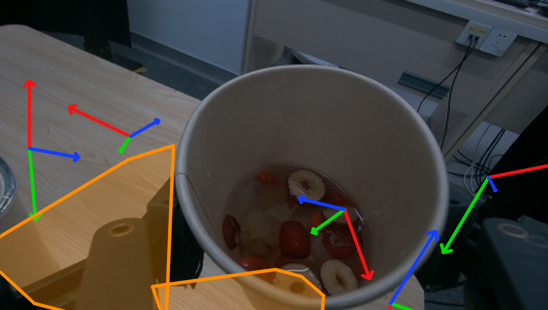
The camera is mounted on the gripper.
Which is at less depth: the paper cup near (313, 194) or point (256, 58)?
the paper cup near (313, 194)
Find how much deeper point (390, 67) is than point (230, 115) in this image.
120 cm
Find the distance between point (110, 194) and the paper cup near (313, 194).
28 cm
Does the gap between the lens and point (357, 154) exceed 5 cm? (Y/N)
Y
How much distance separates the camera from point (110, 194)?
31 cm
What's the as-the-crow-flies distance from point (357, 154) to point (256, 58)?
167 cm
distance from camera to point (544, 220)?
111 cm
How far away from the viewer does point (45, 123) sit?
37 cm
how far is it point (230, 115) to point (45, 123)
40 cm
